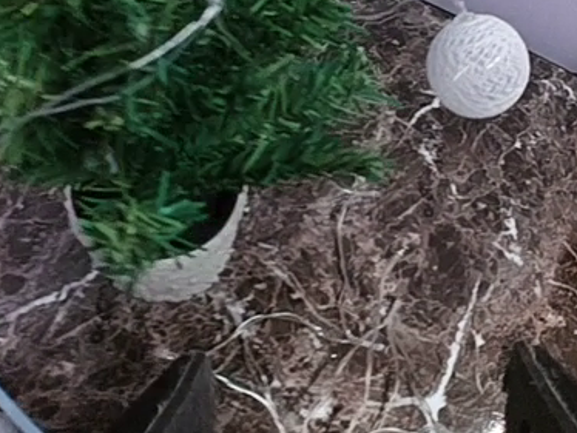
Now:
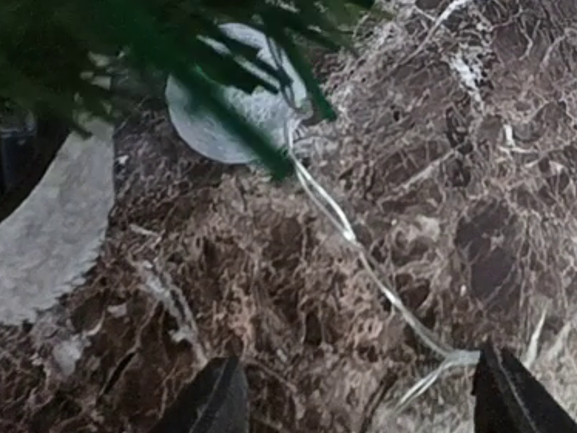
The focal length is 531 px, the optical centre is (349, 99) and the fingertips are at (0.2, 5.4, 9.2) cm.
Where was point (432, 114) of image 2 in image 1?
[410, 179]
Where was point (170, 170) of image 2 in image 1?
[275, 214]
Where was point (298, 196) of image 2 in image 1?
[345, 224]
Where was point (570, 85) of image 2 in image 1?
[489, 159]
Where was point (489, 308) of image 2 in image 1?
[449, 277]
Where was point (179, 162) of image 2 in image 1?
[279, 210]
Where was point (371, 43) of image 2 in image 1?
[372, 141]
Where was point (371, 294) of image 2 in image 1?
[388, 270]
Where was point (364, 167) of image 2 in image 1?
[377, 209]
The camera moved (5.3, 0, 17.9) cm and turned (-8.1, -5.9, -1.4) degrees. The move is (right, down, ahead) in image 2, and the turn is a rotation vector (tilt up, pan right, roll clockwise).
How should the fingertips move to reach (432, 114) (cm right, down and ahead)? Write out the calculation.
Same point in image 1: (410, 179)
Lens distortion: small
With the camera's turn undone = (410, 179) rotated by (8.1, 5.9, 1.4) degrees = (464, 106)
Shift in x = 464 − 432 = 32 px
Pixels from centre = 464 − 349 = 115 px
Depth = (focal length × move right − pixels from centre × move ahead) ÷ shift = (531 × 5.3 − 115 × 17.9) ÷ 32 = (2814.3 − 2058.5) ÷ 32 = 755.8 ÷ 32 = 23.6 cm
Right of the camera = (x − centre x) × depth ÷ focal length = (432 − 349) × 23.6 ÷ 531 = 3.7 cm
Down from the camera = (y − centre y) × depth ÷ focal length = (114 − 99) × 23.6 ÷ 531 = 0.7 cm
Offset = (right, down, depth) − fingertips = (3.7, 0.7, 23.6) − (0.2, 5.4, 9.2) = (3.5, -4.7, 14.4) cm
If I closed now, would that point be between the fingertips? no
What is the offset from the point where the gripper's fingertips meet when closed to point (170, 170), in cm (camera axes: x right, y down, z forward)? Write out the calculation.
Same point in image 1: (275, 214)
Lens distortion: small
With the camera's turn undone = (275, 214) rotated by (8.1, 5.9, 1.4) degrees = (329, 135)
Shift in x = 329 − 170 = 159 px
Pixels from centre = 329 − 349 = -20 px
Depth = (focal length × move right − pixels from centre × move ahead) ÷ shift = (531 × 5.3 − (-20) × 17.9) ÷ 159 = (2814.3 − (-358)) ÷ 159 = 3172.3 ÷ 159 = 20.0 cm
Right of the camera ≈ -7.0 cm
Down from the camera ≈ 2.8 cm
Offset = (right, down, depth) − fingertips = (-7.0, 2.8, 20.0) − (0.2, 5.4, 9.2) = (-7.2, -2.6, 10.8) cm
If I closed now, would that point be between the fingertips? no
